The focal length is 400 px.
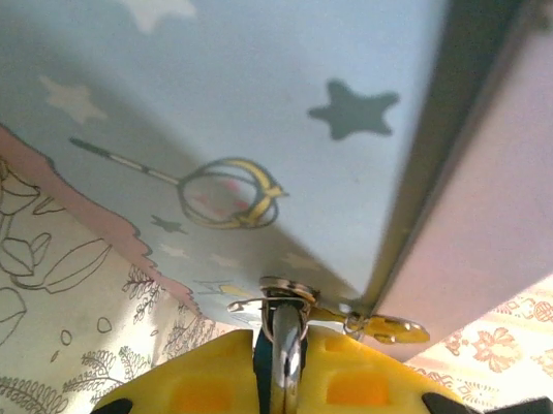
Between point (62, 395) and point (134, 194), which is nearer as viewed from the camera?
point (134, 194)

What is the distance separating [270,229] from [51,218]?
0.041 metres

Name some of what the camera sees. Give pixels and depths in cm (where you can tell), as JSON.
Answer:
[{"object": "pastel cartoon tin", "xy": [244, 78]}, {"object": "tiny padlock", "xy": [286, 365], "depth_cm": 6.7}]

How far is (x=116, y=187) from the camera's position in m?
0.061

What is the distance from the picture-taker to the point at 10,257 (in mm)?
65

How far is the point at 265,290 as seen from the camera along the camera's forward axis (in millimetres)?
85

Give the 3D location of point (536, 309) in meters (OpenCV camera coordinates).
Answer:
(0.391, 0.154, 0.608)

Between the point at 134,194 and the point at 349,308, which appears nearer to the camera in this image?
the point at 134,194

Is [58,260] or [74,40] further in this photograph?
[58,260]

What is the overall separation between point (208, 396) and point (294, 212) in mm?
40

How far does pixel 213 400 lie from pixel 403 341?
0.051 metres

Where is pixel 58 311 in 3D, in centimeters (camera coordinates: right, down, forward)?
(-4.3, 2.1, 7.8)

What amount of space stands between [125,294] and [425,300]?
71mm

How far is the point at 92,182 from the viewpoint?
6.1 centimetres

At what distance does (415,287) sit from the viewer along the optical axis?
0.070 metres

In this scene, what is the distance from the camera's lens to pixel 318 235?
0.198ft

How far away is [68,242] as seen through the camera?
77 millimetres

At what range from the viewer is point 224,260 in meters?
0.080
